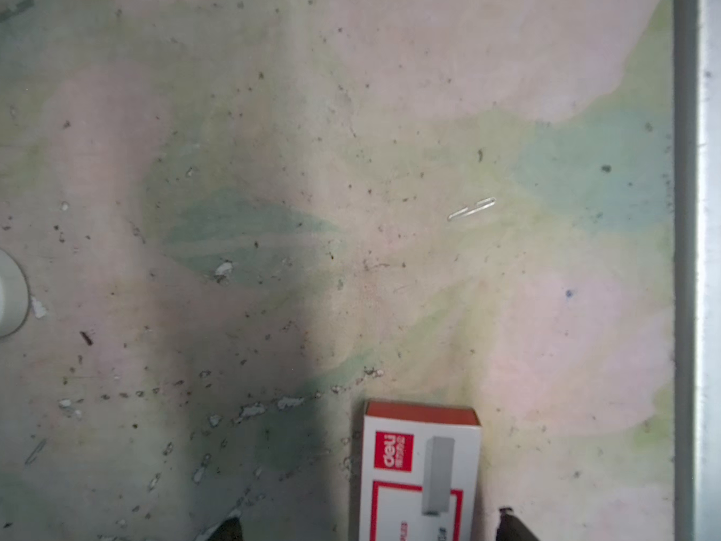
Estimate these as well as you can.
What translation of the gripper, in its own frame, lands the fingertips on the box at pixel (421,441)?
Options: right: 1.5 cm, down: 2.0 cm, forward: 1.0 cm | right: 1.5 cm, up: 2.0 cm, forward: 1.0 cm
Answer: right: 1.5 cm, up: 2.0 cm, forward: 1.0 cm
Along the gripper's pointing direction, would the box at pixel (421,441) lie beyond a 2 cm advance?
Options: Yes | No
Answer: No
